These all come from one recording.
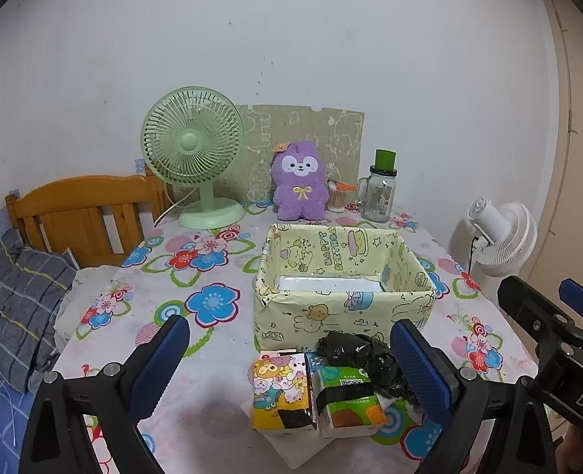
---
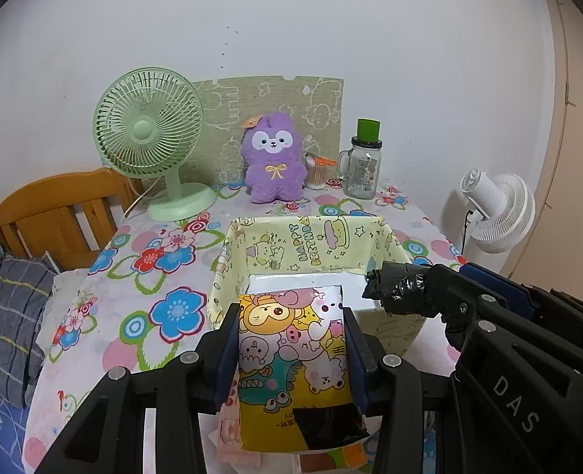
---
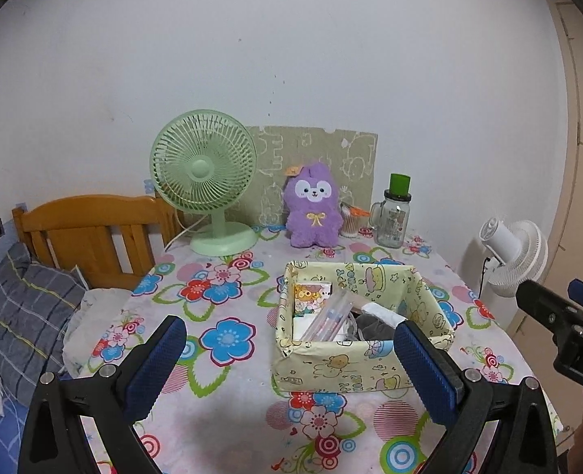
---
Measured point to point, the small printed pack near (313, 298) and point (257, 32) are 66.6 centimetres apart.
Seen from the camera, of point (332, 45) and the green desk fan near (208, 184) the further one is point (332, 45).
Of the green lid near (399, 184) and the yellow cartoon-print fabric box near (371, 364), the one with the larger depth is the green lid.
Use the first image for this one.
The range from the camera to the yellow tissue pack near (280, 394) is 18.4 centimetres.
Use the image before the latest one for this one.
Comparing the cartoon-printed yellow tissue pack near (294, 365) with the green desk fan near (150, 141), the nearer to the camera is the cartoon-printed yellow tissue pack.
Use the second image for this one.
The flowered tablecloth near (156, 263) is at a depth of 38.1 centimetres.
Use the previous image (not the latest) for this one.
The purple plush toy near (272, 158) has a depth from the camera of 52.7 centimetres.
